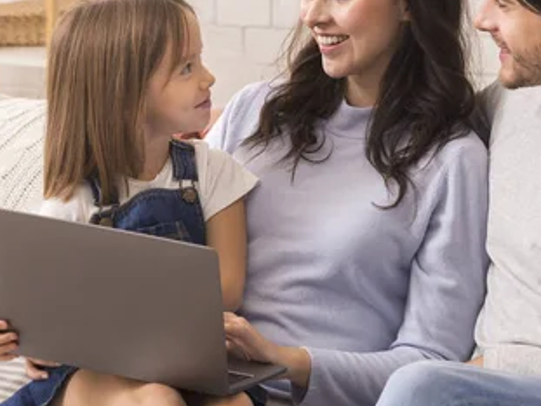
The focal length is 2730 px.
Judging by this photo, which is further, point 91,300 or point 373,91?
point 373,91

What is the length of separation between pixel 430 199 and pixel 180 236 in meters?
0.33

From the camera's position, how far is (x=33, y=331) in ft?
10.6

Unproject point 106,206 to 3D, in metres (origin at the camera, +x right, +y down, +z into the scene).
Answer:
(-0.21, 0.00, 3.48)

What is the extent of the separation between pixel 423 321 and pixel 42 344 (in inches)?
21.3

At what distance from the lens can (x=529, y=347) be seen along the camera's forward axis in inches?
127

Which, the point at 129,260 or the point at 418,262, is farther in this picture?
the point at 418,262

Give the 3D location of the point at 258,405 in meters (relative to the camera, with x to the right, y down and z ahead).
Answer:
(-0.02, 0.25, 3.39)

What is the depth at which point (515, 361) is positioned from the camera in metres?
3.21

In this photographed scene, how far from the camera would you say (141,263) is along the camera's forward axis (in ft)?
9.89

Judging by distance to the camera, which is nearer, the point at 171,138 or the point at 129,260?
the point at 129,260

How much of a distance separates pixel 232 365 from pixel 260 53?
11.7ft

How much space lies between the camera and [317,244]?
141 inches

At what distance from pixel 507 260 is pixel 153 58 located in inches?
20.3

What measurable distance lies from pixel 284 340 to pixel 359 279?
0.42 ft

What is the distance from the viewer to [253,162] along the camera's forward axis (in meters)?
3.75

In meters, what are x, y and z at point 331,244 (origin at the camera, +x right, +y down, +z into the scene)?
(0.08, 0.05, 3.57)

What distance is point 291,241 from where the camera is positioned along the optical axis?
363 cm

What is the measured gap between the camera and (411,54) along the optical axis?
369cm

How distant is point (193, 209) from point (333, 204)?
205 mm

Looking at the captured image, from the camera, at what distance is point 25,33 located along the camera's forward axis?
659 cm
